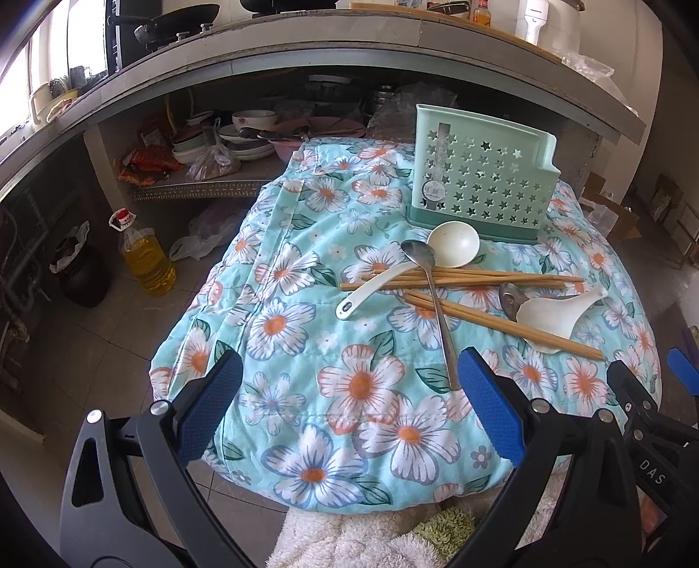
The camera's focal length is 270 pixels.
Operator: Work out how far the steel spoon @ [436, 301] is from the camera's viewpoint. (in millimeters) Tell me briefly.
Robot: Along the camera's viewing axis, the steel spoon @ [436, 301] is 233 mm out.
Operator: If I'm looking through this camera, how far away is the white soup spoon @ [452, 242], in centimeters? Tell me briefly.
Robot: Relative to the camera, the white soup spoon @ [452, 242] sits at a depth of 28.3 cm.
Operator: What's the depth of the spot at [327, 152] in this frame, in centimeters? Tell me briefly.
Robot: From where the picture was taken, the spot at [327, 152] is about 44.2 cm away.
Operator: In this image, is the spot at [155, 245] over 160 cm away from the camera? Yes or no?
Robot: no
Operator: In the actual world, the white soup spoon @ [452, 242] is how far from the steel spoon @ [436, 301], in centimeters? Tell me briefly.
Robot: The estimated distance from the steel spoon @ [436, 301] to the white soup spoon @ [452, 242] is 8.6 cm.
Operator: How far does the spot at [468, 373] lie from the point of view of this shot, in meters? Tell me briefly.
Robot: The z-distance from the camera to the spot at [468, 373] is 0.101 m.
